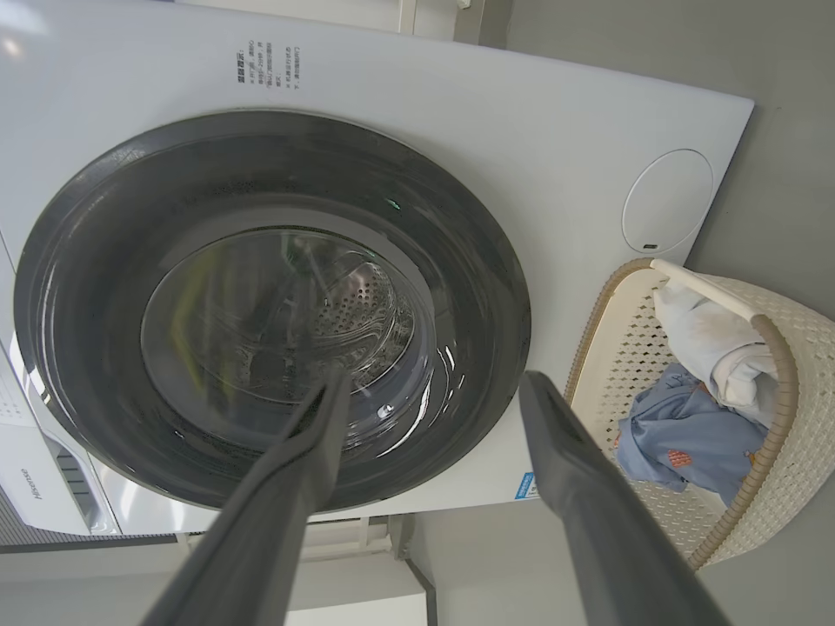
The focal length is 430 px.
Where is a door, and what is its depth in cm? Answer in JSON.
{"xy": [82, 262], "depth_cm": 33.5}
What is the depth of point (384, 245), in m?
0.383
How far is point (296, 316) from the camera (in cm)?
48.2
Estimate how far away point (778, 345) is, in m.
0.276
